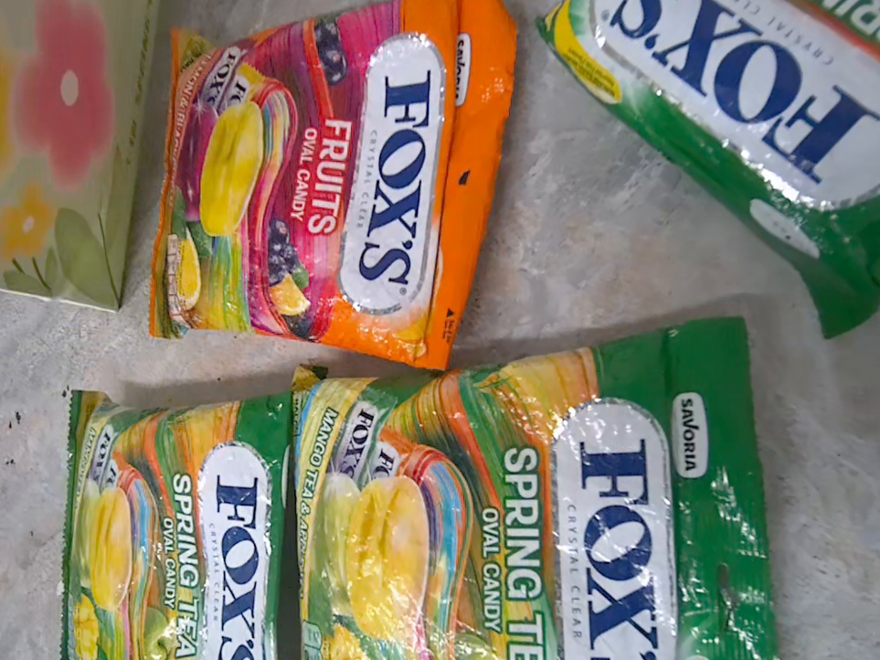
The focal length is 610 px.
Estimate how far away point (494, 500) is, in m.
0.20
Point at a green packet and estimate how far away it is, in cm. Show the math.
Pixel: (533, 527)
Edge pixels: (302, 617), (770, 577)
Size in pixels = √((770 - 302)² + (617 - 577)²) = 470 px
Physical size ≈ 15.2 cm
Distance from the camera = focal length · physical size / size in pixels = 610 · 15.2 / 470 = 19.7 cm
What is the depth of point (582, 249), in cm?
21.9
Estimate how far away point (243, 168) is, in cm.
25.2
